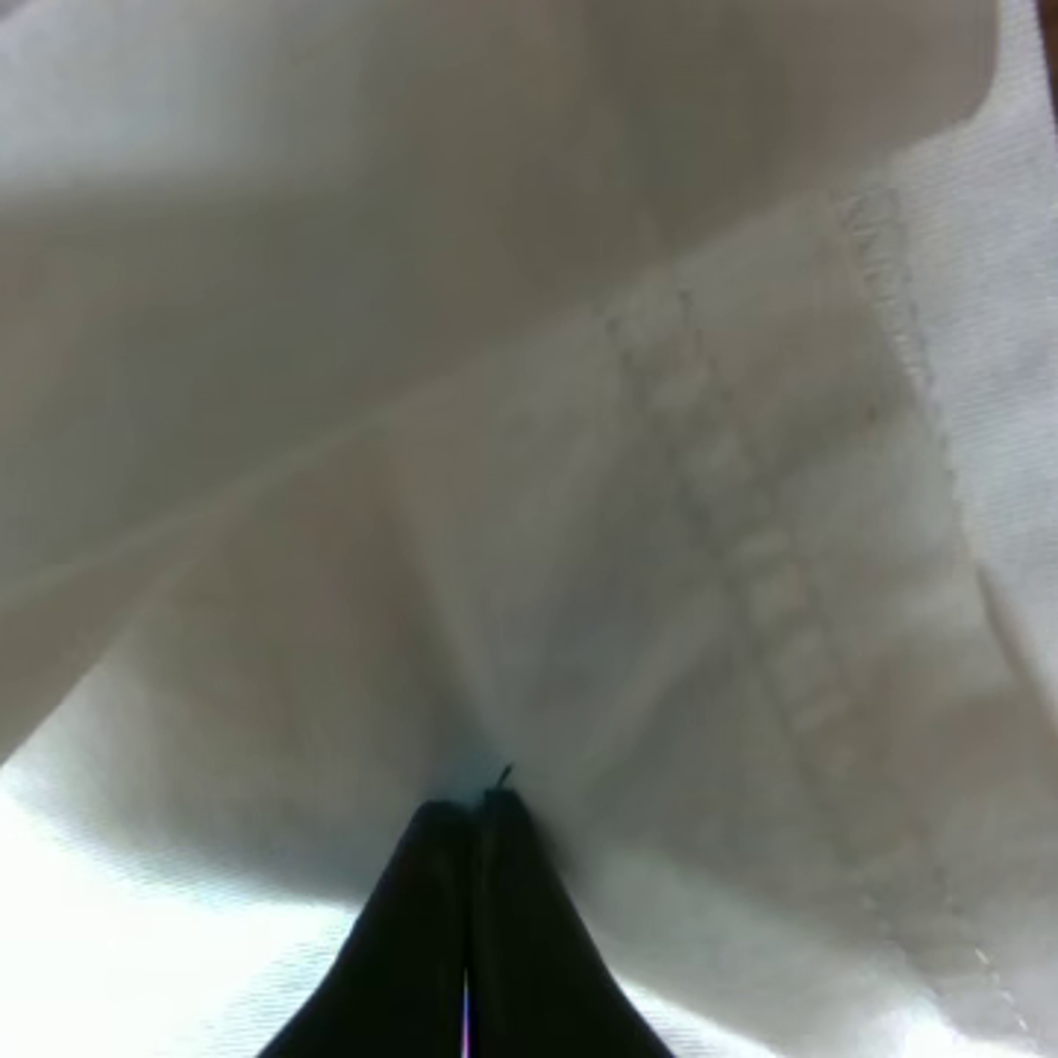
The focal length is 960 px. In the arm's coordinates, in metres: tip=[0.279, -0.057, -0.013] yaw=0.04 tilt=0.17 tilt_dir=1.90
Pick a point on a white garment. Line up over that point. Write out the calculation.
White garment: pixel (236, 430)
Where the gripper would land: (471, 874)
Offset right in the image ≈ -0.020 m
Offset up in the image ≈ 0.045 m
Image right, in the arm's axes = (cos(yaw), sin(yaw)) = (cos(0.04), sin(0.04)) = (0.999, 0.040)
Image up, in the arm's axes = (-sin(yaw), cos(yaw)) = (-0.040, 0.999)
Move = offset right · image right + offset up · image up = -0.020 · (0.999, 0.040) + 0.045 · (-0.040, 0.999) = (-0.022, 0.044) m
New position = tip + move = (0.279, -0.057) + (-0.022, 0.044) = (0.257, -0.013) m
Distance to move = √((-0.022)² + 0.044²) = 0.049 m
Lined up already (within 0.02 m)? 0.049 ≥ 0.02, so no
